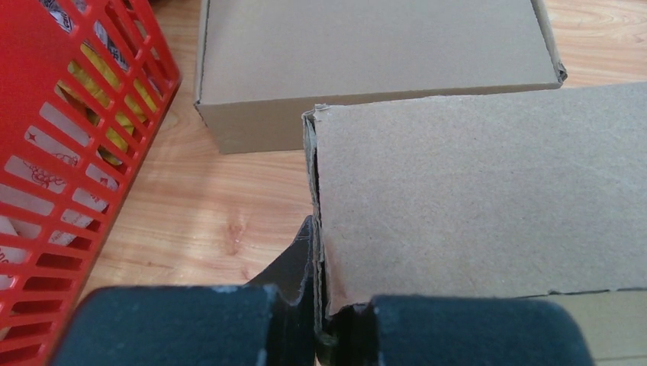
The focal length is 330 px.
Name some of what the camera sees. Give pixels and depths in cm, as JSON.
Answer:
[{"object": "closed carton", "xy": [374, 69], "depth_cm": 23.6}, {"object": "basket", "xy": [68, 152], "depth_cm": 20.0}]

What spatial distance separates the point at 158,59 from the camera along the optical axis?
0.875ft

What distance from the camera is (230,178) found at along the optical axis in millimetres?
278

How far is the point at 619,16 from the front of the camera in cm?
32.1

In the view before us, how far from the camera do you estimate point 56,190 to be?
0.20 meters

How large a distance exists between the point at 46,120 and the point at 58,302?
0.13m

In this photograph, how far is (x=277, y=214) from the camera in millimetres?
266

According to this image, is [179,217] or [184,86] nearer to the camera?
[179,217]

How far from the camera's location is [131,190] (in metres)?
0.28

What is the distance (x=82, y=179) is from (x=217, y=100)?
0.10m

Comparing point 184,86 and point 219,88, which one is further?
point 184,86

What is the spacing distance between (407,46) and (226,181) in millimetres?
178

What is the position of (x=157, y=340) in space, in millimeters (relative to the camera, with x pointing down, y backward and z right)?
(14, -30, -16)

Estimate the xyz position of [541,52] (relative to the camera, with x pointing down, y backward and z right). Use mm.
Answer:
(-97, -235, 153)

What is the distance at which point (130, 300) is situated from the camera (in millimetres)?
32

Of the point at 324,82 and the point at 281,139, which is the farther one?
the point at 281,139

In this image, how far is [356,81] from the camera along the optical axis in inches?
9.19

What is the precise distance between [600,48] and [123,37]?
0.41 m
